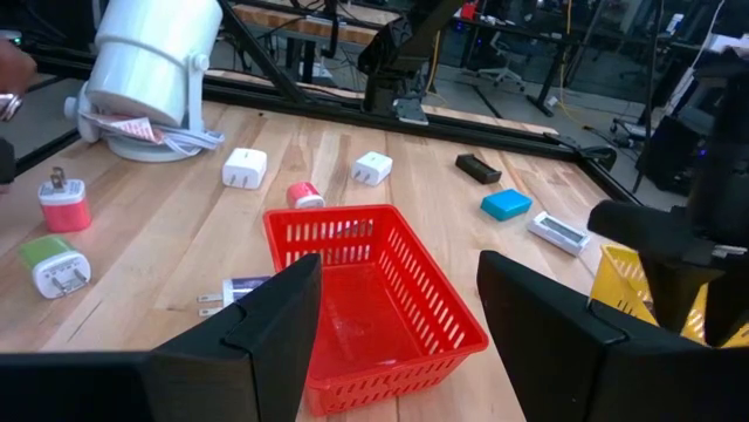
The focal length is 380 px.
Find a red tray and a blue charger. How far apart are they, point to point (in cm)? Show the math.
Red tray: pixel (399, 329), depth ≈ 29.1 cm
Blue charger: pixel (506, 204), depth ≈ 46.9 cm
Gap in the image plane ≈ 17.3 cm
Depth gap = 46.9 - 29.1 = 17.8 cm
Distance = √(gap in the image plane² + depth gap²) = √(17.3² + 17.8²) = 24.8 cm
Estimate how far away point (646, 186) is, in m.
2.889
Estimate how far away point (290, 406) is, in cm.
8.0
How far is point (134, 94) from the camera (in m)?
0.376
